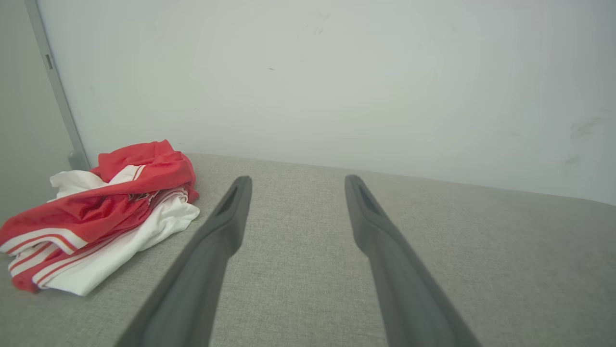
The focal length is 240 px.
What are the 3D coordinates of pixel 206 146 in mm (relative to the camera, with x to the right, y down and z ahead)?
(-293, -61, 704)

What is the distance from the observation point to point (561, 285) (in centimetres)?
25.3

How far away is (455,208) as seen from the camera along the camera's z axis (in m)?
0.375

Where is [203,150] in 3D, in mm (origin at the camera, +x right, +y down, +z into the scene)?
(-306, -50, 710)

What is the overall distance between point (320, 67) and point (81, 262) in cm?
55.4

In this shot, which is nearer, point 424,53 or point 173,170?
point 173,170

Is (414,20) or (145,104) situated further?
(145,104)

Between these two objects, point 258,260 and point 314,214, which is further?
point 314,214

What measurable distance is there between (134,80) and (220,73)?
246 millimetres

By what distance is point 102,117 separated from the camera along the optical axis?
2.272 feet

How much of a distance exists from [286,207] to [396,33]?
1.549 feet

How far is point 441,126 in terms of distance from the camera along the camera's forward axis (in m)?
0.616

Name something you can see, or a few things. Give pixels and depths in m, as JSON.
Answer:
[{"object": "grey post", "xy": [57, 91], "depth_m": 0.639}, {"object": "garment", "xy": [101, 216], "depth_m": 0.238}]

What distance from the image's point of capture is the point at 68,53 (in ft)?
1.995

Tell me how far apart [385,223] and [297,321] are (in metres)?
0.179

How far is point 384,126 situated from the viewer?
0.629 m

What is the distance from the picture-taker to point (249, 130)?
2.193ft

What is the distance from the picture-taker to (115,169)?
0.343 m
